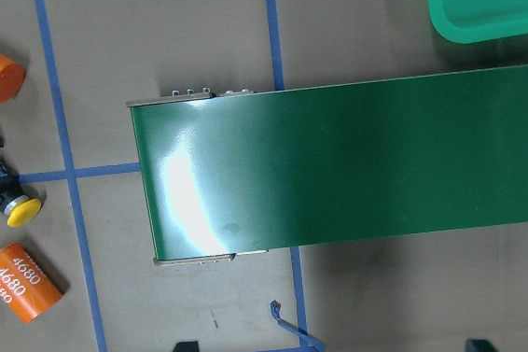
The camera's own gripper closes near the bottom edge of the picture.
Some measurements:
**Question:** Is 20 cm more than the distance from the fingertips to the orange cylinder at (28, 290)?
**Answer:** No.

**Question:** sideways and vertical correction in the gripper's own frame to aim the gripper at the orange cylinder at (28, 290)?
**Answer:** Left 30.4 cm / down 8.2 cm.

